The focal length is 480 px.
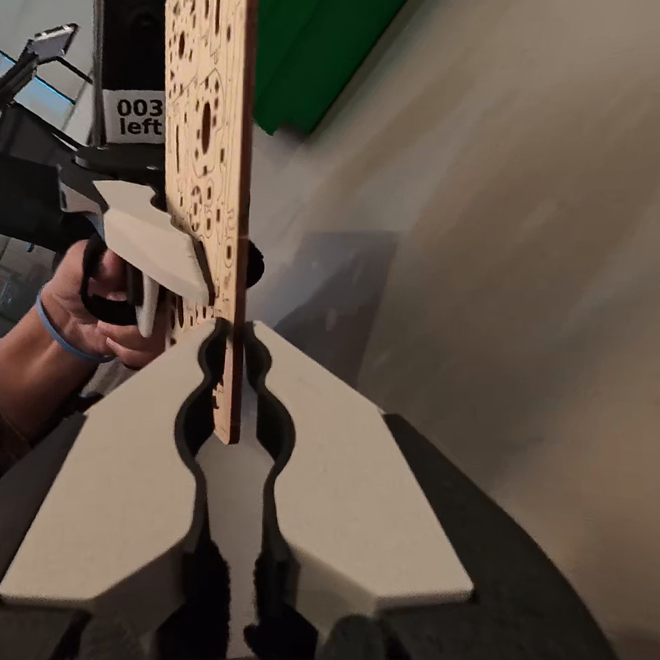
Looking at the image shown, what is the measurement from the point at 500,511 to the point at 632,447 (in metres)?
0.09

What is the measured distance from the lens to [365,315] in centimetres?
25.0

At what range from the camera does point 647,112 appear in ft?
0.65

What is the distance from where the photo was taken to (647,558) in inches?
5.24

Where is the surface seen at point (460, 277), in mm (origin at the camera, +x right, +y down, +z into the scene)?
(51, -21, 219)

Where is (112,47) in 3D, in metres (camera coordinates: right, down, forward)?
(-0.107, -0.135, 0.228)

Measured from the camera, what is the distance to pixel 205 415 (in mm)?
102

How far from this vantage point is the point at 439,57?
1.018ft

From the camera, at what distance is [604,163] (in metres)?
0.20

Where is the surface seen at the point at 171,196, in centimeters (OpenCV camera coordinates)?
(-7.0, -5.6, 20.2)

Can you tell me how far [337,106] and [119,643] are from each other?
1.269ft

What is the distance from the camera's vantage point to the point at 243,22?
0.13 m

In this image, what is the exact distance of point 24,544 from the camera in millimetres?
60

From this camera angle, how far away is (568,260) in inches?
7.47
